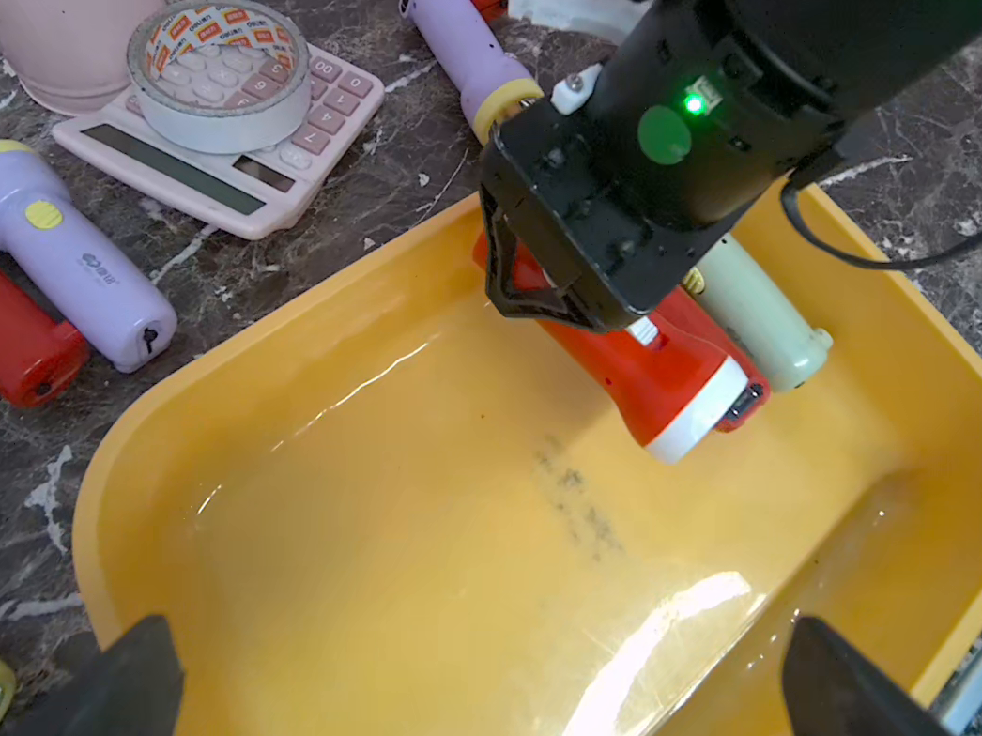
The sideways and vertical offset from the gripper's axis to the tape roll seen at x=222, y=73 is 15 centimetres to the left and 3 centimetres up.
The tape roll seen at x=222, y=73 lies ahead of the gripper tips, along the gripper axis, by 31 centimetres.
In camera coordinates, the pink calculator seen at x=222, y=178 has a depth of 32 centimetres.
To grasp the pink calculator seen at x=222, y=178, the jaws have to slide left.
